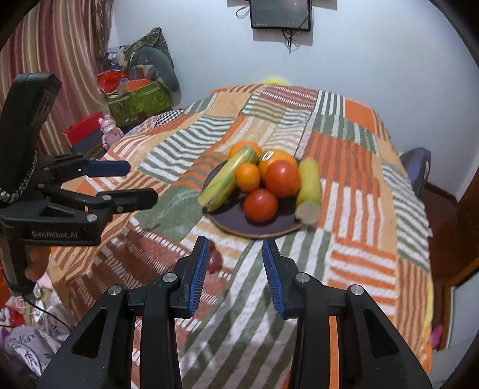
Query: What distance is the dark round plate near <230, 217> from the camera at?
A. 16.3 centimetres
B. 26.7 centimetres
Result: B
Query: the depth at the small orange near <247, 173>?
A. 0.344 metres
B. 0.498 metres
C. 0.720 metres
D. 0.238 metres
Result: D
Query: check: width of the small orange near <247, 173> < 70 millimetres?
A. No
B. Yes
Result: B
